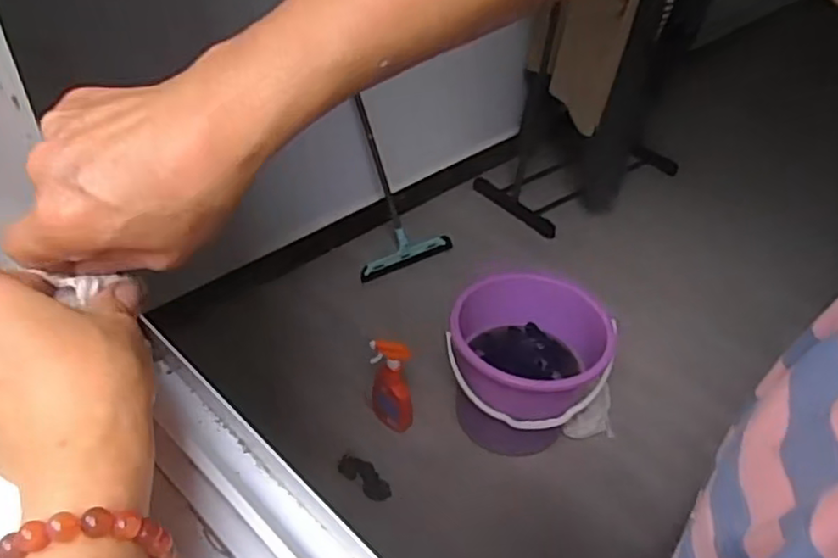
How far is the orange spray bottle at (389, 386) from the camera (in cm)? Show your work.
Edge pixels: (388, 340), (393, 430)
True size ~ 19.6 cm
Size in pixels = sqrt((393 - 388)**2 + (430 - 340)**2) = 90 px
Focal length ~ 670 px
Distance = focal length * true size / size in pixels = 670 * 19.6 / 90 = 145.9 cm
